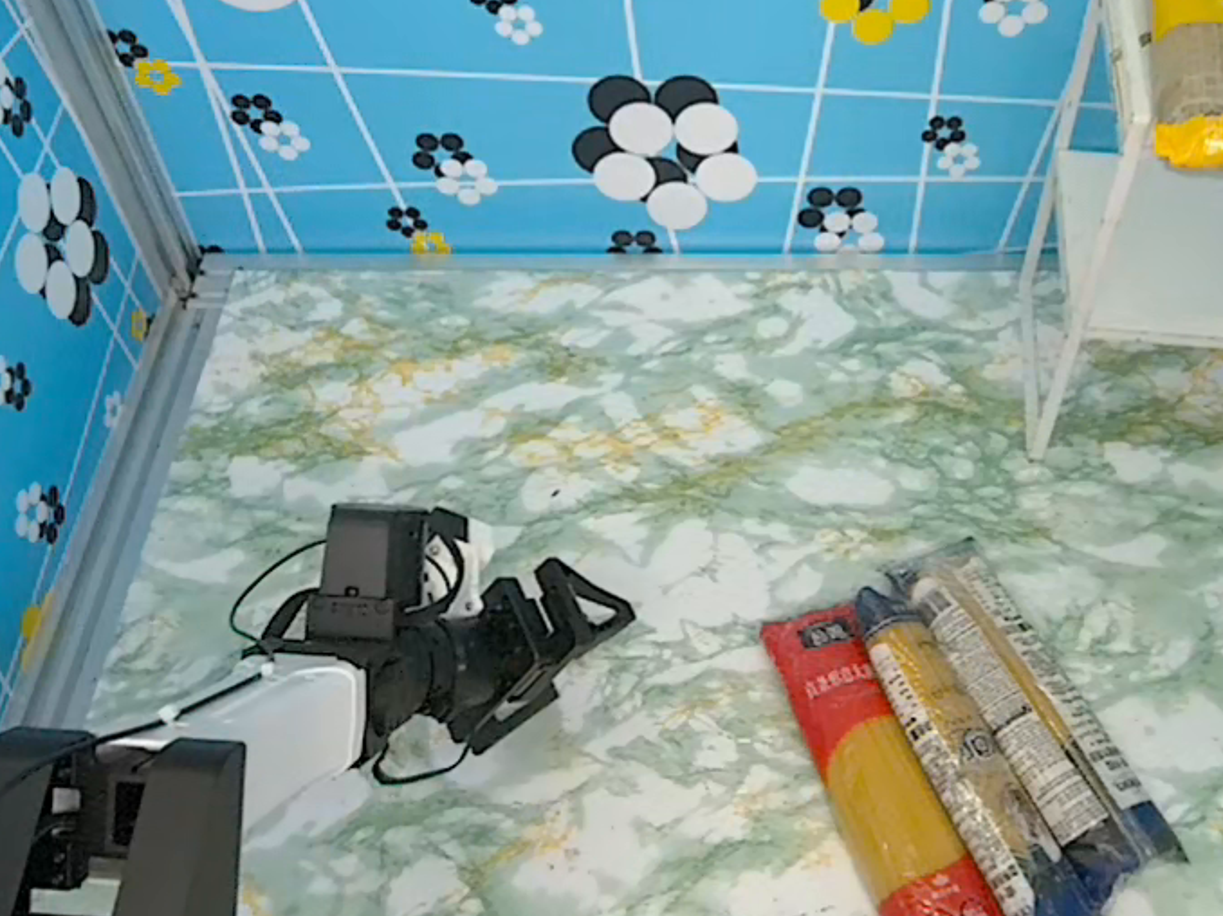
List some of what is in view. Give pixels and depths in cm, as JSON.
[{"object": "red spaghetti bag", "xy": [933, 906], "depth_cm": 82.5}, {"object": "yellow spaghetti bag", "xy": [1216, 103], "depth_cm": 80.0}, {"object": "dark blue clear spaghetti bag", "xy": [1029, 862], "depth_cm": 83.2}, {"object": "clear striped spaghetti bag", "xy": [1066, 770], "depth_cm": 88.6}]
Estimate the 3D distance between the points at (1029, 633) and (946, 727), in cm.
11.3
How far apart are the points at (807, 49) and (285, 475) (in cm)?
55.4
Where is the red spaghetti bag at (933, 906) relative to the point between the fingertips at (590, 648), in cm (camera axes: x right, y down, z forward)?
22.4, 14.0, -10.2
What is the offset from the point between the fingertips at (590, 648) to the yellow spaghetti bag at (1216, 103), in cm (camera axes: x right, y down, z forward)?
39.0, -35.3, -12.7
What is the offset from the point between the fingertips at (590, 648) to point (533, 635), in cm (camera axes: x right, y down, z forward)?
-2.6, -2.7, -9.4
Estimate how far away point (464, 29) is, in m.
1.085
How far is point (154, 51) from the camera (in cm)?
108.9
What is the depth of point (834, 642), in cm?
94.6
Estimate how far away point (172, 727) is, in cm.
52.9
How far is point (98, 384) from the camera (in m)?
1.151
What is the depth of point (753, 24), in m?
1.086
